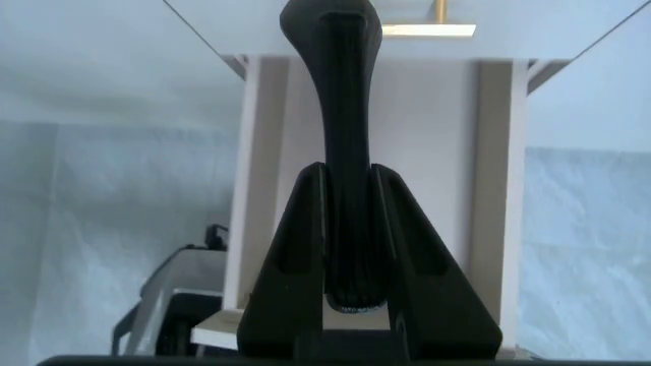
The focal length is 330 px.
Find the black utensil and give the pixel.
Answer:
(341, 61)

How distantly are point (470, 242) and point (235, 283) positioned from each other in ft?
1.19

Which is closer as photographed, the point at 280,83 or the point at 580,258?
the point at 280,83

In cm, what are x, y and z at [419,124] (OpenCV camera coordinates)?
(16.0, -9.7, 55.6)

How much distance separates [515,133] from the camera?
42.0 cm

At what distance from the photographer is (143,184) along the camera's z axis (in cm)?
101.7

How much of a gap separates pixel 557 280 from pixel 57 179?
1.50m

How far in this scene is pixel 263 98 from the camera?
48.7cm

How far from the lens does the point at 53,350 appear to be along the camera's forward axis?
1108mm

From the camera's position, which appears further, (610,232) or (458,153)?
(610,232)

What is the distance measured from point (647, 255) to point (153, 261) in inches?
52.34

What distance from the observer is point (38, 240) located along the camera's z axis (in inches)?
40.51

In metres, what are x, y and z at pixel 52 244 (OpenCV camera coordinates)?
(-0.902, 0.206, 1.089)

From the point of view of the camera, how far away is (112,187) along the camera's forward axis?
3.413ft

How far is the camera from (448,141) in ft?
1.80

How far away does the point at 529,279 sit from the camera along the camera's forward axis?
85.2cm

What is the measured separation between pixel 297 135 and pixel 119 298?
35.20 inches

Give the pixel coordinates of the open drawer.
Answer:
[256,183]

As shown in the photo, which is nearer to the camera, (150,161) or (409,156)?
(409,156)
